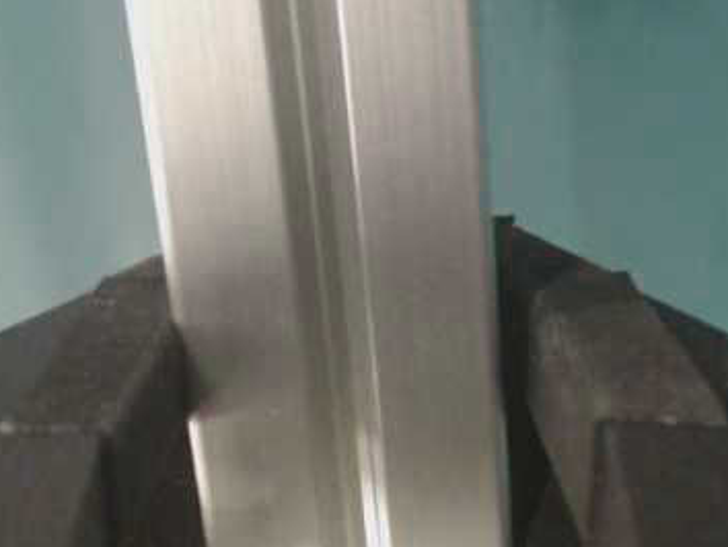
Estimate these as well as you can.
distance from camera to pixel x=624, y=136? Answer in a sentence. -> The distance from the camera to pixel x=624, y=136 comes out to 32.8 centimetres.
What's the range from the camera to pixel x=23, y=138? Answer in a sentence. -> From the viewpoint of this photo, pixel x=23, y=138 is 33.0 centimetres away.
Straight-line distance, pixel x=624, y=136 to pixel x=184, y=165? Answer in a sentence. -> A string stretched from pixel x=624, y=136 to pixel x=184, y=165 would measure 22.8 centimetres.
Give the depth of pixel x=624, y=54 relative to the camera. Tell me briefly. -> From the lens, pixel x=624, y=54 is about 32.0 centimetres away.
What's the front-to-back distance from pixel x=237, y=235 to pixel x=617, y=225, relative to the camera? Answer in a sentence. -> The difference in camera distance, pixel x=617, y=225 minus pixel x=237, y=235, is 21.9 centimetres.
